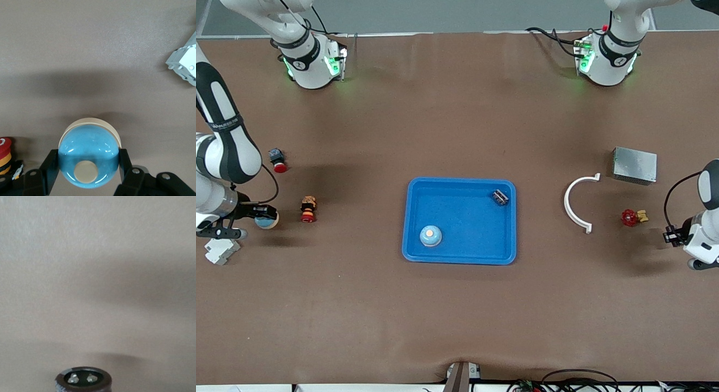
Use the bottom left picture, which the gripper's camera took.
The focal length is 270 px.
> Depth estimate for point [112, 232], please. Give it in centimetres.
approximately 17.8 centimetres
> Depth estimate for point [18, 384], please. Give it in centimetres.
approximately 20.1 centimetres
> Depth estimate for point [127, 253], please. Give it in centimetres.
approximately 17.8 centimetres
